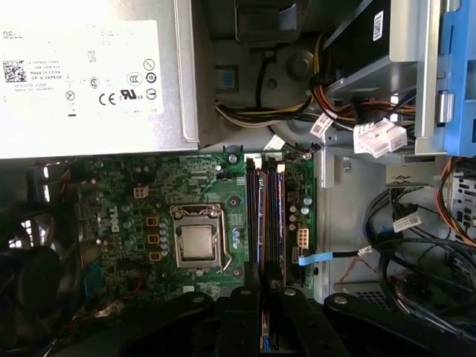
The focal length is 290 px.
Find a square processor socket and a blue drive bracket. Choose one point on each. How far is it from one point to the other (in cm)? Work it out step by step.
Square processor socket: at (198, 223), depth ≈ 29.2 cm
Blue drive bracket: at (457, 61), depth ≈ 13.0 cm
Gap across the image ≈ 16.7 cm
Depth gap = 29.2 − 13.0 = 16.2 cm
Distance = √(gap across the image² + depth gap²) = √(16.7² + 16.2²) = 23.3 cm
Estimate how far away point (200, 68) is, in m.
0.160
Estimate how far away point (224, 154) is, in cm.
28.7
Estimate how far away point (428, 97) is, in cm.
13.3
